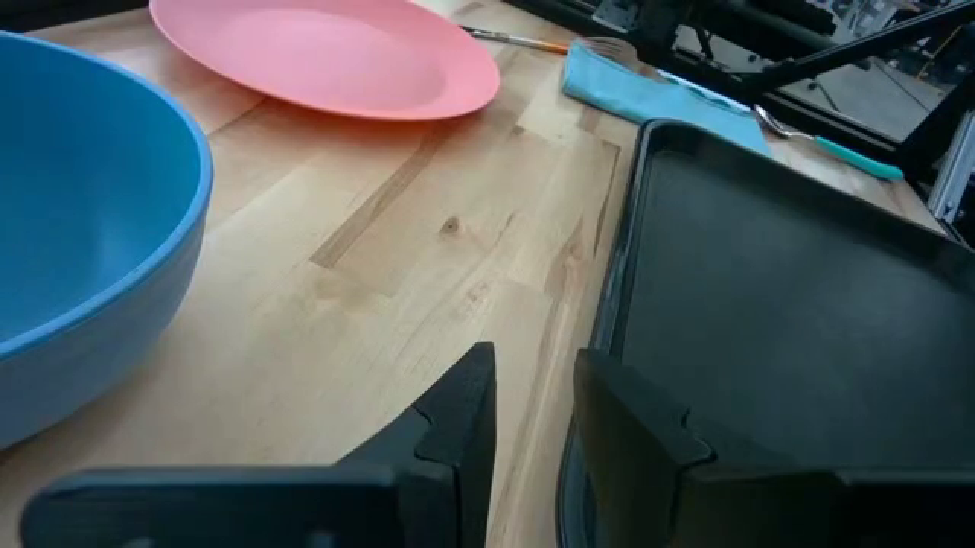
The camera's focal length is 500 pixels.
I'd like the distance from the camera to the bowl located at 76,229.
Answer:
I'd estimate 18.6cm.
Figure out whether the bowl located at 76,229 lies left or right of the hand.
Answer:
That's left.
